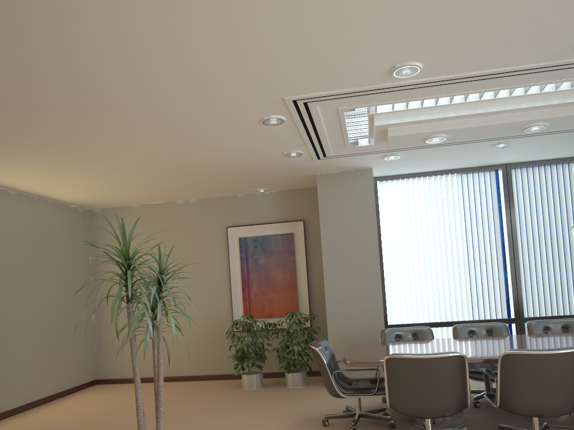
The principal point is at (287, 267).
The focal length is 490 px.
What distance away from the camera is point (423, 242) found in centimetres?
751

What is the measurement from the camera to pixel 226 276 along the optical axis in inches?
323

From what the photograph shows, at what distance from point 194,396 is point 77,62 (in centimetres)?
489

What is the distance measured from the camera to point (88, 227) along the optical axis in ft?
28.4

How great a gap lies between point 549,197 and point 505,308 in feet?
5.74

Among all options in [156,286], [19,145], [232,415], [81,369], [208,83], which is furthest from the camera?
[81,369]

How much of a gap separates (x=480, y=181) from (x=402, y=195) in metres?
1.15

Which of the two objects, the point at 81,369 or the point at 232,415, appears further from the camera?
the point at 81,369

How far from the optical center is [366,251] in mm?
6907

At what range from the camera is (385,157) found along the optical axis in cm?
632

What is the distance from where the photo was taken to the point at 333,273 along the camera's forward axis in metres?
6.97

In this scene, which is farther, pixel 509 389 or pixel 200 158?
pixel 200 158

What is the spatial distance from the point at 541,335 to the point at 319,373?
3.54 m

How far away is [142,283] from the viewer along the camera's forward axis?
3.49 metres

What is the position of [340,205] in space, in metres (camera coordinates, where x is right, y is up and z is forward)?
(0.76, 0.87, 6.99)

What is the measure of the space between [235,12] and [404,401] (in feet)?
10.1

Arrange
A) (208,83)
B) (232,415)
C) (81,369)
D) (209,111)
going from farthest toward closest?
(81,369), (232,415), (209,111), (208,83)

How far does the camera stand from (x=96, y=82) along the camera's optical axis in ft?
11.9

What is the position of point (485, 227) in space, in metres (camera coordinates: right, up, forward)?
(2.96, 0.60, 7.37)

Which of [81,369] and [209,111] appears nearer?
[209,111]

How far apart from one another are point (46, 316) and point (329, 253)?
4.32 m

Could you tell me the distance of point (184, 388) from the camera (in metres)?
7.65

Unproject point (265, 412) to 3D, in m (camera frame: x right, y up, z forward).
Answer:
(-0.25, -1.70, 5.78)
